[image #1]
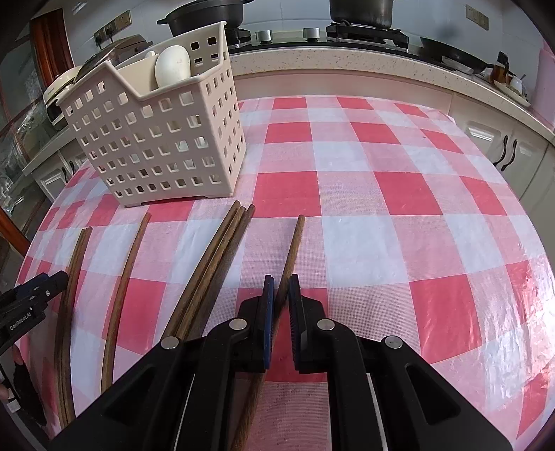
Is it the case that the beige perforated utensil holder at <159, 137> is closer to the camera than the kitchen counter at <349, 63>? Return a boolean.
True
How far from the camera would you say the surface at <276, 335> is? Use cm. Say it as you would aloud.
Eleven centimetres
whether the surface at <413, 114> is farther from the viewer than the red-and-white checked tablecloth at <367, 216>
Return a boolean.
True
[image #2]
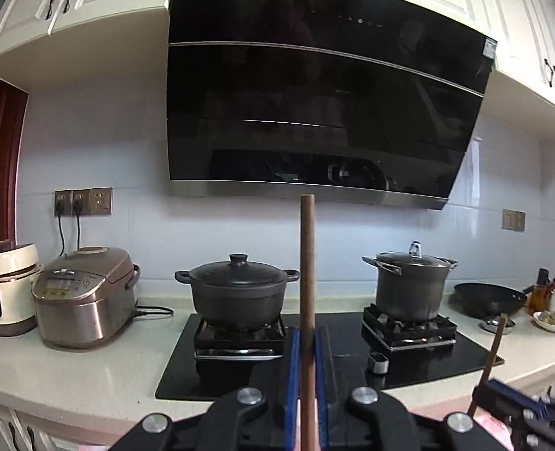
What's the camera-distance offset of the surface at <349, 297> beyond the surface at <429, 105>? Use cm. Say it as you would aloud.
Twenty-eight centimetres
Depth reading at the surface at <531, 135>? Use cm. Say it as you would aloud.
One hundred ten centimetres
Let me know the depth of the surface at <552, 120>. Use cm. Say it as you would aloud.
Eighty-five centimetres
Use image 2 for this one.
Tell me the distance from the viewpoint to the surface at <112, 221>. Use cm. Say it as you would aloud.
Ninety-five centimetres
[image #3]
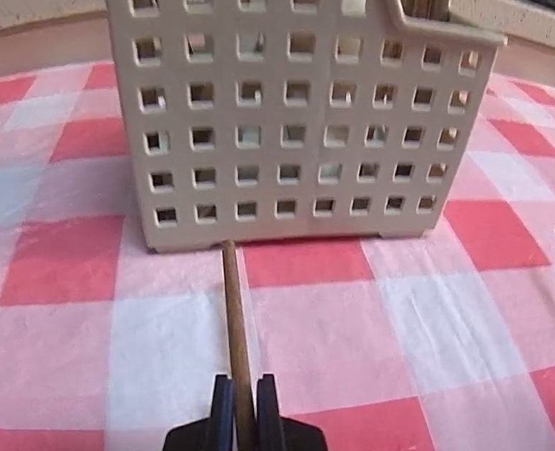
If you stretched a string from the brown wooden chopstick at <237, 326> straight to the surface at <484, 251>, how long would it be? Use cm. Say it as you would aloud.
Fourteen centimetres
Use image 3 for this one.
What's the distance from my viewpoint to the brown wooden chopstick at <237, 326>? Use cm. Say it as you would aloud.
Sixteen centimetres
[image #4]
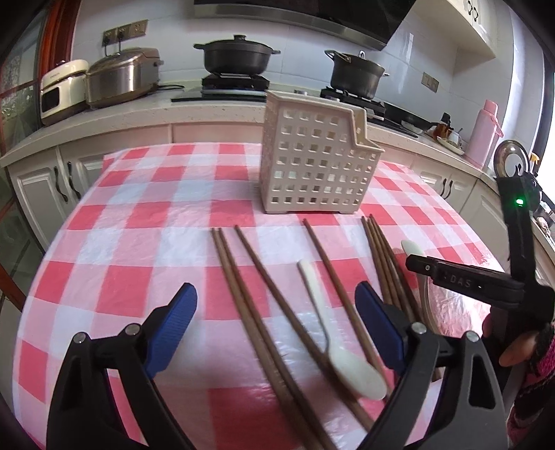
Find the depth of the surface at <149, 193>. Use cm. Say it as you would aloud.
Twenty-eight centimetres
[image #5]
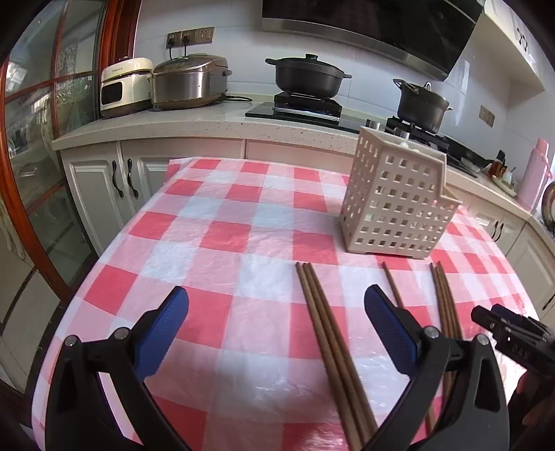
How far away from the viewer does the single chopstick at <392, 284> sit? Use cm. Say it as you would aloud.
Twenty-two centimetres
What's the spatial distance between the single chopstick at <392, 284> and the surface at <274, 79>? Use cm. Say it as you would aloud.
Ninety-nine centimetres
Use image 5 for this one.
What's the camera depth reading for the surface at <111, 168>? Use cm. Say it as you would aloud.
Fifty-one centimetres
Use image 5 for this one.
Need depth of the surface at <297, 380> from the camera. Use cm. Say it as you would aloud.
Fourteen centimetres
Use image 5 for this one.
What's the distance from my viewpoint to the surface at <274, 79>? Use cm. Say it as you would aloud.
Eighty-three centimetres
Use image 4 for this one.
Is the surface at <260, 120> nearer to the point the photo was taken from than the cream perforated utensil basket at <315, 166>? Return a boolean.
False
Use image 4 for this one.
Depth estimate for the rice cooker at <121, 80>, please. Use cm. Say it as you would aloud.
Forty-two centimetres
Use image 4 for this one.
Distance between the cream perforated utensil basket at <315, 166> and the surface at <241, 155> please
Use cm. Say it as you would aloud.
Twenty-three centimetres
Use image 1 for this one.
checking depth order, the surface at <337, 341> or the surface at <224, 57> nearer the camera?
The surface at <337, 341>
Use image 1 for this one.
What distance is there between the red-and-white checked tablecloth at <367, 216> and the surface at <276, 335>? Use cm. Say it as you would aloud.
Eleven centimetres
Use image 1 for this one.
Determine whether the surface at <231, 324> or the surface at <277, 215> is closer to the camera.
The surface at <231, 324>
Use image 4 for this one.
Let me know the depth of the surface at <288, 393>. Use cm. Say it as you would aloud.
Twelve centimetres
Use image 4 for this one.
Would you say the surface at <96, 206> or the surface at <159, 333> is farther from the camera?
The surface at <96, 206>
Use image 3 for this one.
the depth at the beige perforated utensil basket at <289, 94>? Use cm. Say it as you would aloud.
Sixteen centimetres
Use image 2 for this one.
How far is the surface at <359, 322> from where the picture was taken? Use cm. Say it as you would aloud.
Eighty-eight centimetres
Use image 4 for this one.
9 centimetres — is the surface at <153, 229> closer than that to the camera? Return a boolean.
False
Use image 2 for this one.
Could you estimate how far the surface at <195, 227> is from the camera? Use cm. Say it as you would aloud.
Ninety-nine centimetres
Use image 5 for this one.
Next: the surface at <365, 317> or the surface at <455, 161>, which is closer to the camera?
The surface at <365, 317>
